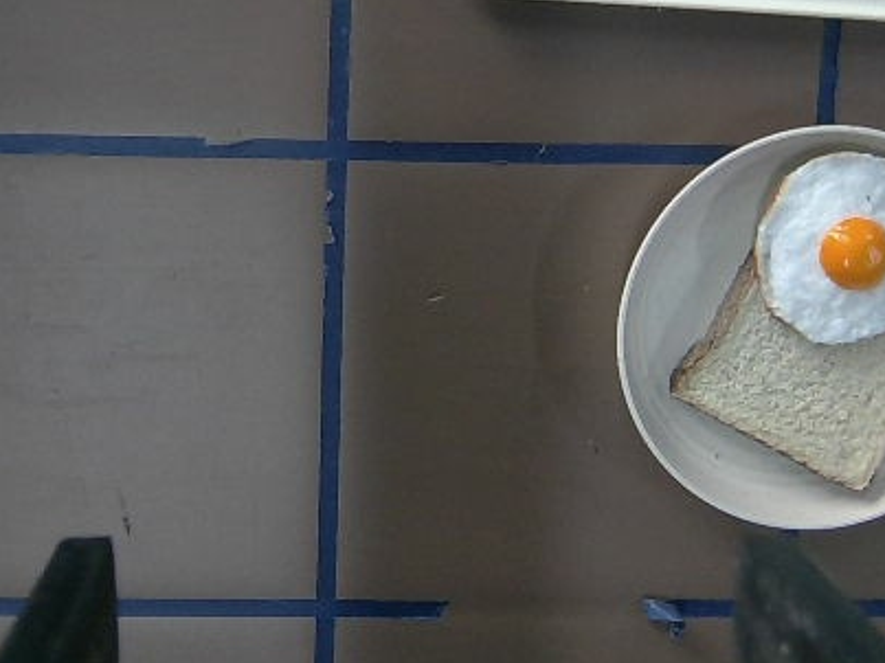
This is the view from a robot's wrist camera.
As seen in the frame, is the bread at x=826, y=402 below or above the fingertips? above
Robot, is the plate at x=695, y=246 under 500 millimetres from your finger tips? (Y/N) Y
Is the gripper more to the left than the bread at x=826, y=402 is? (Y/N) Y
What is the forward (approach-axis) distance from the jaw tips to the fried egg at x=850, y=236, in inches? 12.6 inches
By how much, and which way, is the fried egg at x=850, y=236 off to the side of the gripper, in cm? right: 22.5 centimetres
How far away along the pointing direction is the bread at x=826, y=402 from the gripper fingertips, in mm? 332 millimetres
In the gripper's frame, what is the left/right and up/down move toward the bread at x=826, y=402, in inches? right: 8.8 inches, down: 3.2 inches
